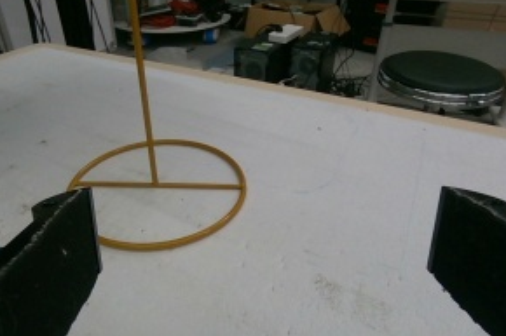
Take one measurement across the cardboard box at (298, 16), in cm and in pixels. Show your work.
Physical span: about 63.6 cm
Edge pixels: (246, 18), (340, 15)
Span in the image = sqrt((340 - 246)^2 + (18 - 15)^2) = 94 px
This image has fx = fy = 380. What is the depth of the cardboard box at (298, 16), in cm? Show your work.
Distance from the camera = focal length * physical span / span in the image = 380 * 63.6 / 94 = 257.1 cm
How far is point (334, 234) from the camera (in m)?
0.291
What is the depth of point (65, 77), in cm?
57.0
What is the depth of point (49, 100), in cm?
50.3
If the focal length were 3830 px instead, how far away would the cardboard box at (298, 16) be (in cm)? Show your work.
Distance from the camera = focal length * physical span / span in the image = 3830 * 63.6 / 94 = 2591.4 cm
